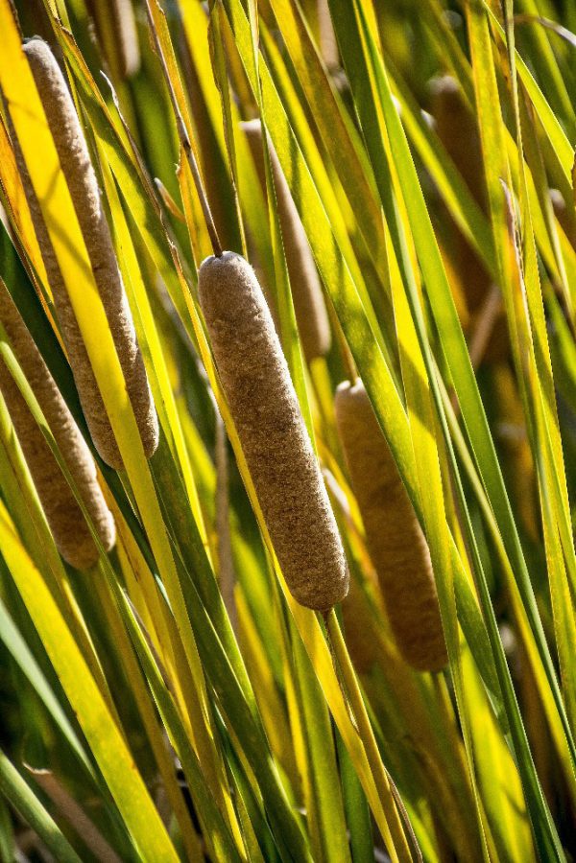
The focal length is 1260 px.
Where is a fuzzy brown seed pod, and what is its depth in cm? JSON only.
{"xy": [99, 264], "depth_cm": 50.8}
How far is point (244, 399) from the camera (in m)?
0.479
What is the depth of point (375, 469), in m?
0.644
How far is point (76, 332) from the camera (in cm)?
51.2
